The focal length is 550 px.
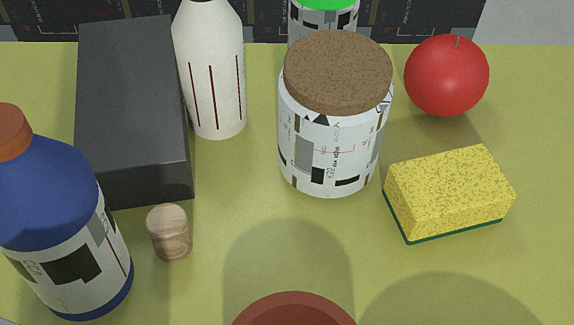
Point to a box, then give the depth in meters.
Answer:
(133, 112), 0.454 meters

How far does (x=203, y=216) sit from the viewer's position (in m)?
0.459

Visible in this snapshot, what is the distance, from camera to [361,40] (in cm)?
41.7

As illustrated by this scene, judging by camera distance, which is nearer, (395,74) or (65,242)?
(65,242)

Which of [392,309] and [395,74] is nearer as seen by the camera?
[392,309]

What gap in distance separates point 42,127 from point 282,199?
23.7 cm

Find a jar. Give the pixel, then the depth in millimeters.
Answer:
(332, 112), 384 millimeters

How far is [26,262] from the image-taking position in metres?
0.328

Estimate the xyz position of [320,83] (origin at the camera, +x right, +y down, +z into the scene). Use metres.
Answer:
(0.024, -0.055, 0.388)

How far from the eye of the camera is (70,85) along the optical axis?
54.7 cm

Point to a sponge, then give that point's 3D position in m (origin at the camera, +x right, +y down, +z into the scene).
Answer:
(447, 193), at (0.124, 0.024, 0.428)

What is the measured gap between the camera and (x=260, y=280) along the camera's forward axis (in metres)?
0.425

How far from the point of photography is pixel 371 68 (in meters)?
0.399

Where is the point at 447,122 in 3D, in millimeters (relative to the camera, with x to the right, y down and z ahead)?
(153, -38, 526)

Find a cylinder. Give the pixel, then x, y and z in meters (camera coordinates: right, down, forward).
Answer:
(169, 232), at (-0.085, 0.051, 0.401)

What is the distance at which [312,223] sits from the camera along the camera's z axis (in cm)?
45.6

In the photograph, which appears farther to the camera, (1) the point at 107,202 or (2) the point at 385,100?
(1) the point at 107,202

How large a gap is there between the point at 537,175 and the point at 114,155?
361mm

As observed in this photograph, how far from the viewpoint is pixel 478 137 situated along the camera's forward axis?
51.5cm

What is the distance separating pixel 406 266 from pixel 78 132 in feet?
0.921

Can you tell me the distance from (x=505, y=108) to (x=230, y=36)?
28.3 centimetres
